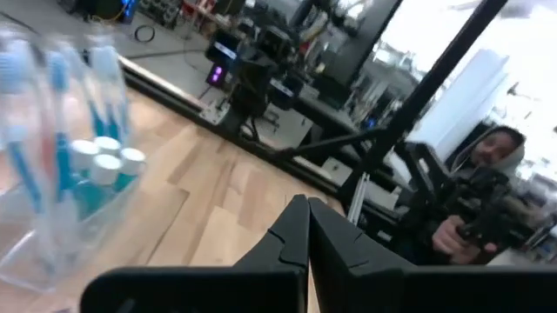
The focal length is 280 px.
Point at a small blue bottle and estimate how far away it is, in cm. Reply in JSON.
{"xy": [130, 169], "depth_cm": 28.1}
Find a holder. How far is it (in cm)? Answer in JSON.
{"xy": [45, 249], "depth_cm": 24.7}
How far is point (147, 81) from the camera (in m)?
0.60
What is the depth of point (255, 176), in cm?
53.2
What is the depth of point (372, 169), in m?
0.72
